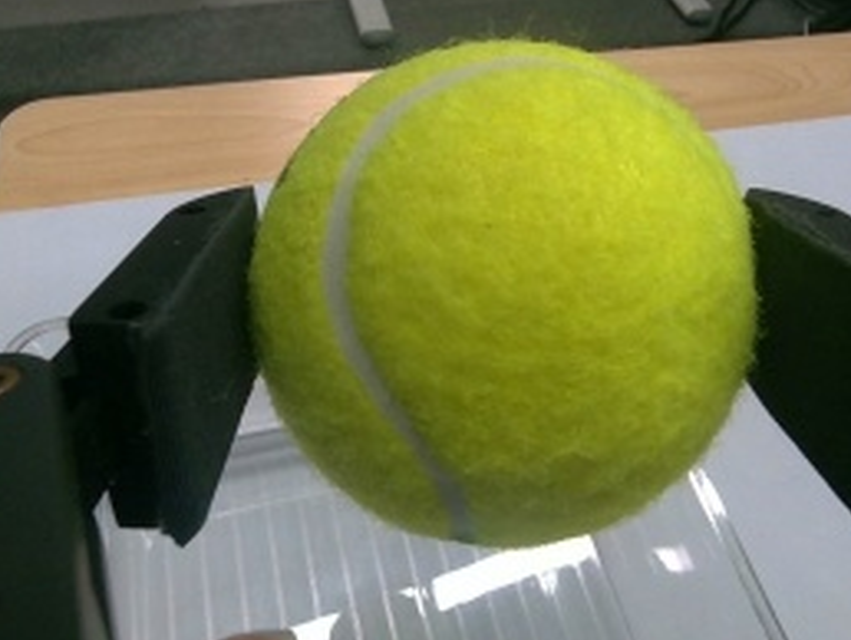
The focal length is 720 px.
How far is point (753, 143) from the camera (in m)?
0.38
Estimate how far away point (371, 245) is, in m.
0.08
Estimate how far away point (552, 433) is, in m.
0.08
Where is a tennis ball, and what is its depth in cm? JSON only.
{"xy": [503, 275], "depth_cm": 8.0}
